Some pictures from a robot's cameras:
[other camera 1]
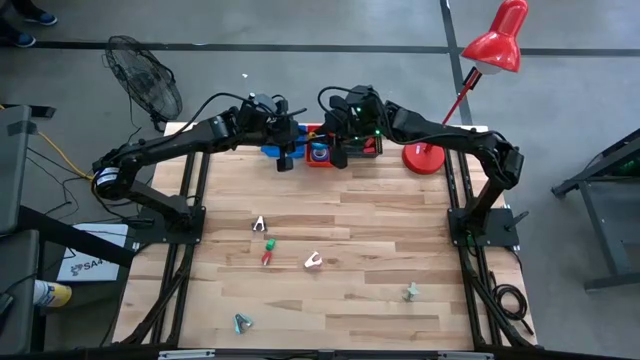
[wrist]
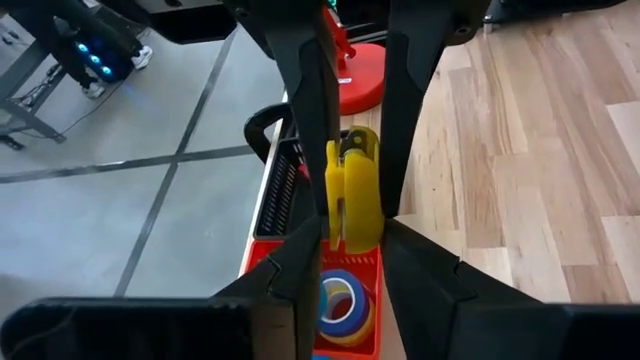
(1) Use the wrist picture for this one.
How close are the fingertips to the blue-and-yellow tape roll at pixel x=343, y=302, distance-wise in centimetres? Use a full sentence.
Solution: The distance from the fingertips to the blue-and-yellow tape roll at pixel x=343, y=302 is 23.9cm.
